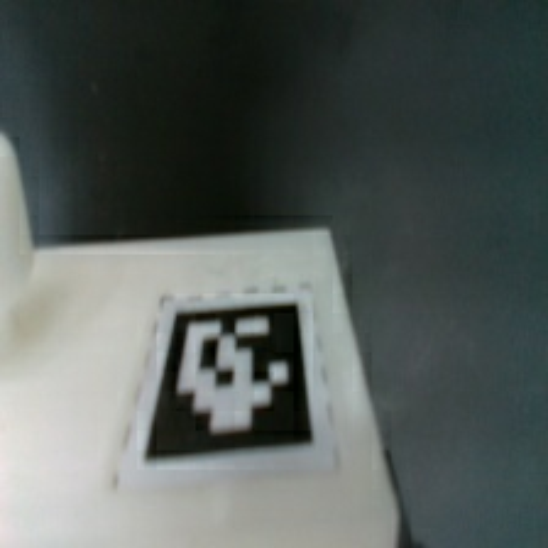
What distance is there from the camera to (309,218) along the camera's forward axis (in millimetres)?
131

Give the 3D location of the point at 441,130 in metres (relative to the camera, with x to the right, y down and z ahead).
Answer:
(0.053, -0.025, 0.125)

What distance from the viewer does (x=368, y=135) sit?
0.125 metres

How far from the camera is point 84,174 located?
124 millimetres

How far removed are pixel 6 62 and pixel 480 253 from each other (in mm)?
157

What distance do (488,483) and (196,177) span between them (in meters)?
0.139

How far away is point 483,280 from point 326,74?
2.83 inches

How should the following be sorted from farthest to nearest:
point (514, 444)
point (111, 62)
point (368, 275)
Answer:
point (514, 444) > point (368, 275) > point (111, 62)

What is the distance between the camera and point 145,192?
0.414ft

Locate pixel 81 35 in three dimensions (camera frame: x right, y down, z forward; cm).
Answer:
(-5.7, -3.9, 11.4)

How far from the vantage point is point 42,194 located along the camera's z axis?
12.5 cm

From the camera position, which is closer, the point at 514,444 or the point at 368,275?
the point at 368,275

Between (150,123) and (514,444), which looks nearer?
(150,123)

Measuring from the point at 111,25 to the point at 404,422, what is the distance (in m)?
0.130

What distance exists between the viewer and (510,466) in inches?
6.39

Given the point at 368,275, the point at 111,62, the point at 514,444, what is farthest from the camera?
the point at 514,444

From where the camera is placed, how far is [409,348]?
0.477 ft

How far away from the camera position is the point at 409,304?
0.462ft

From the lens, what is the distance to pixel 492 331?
0.477 ft

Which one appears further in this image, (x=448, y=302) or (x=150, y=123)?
(x=448, y=302)

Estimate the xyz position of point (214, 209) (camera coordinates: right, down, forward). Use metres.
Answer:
(-0.021, -0.011, 0.129)

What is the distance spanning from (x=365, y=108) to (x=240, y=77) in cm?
4.0

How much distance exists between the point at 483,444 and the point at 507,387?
0.054ft
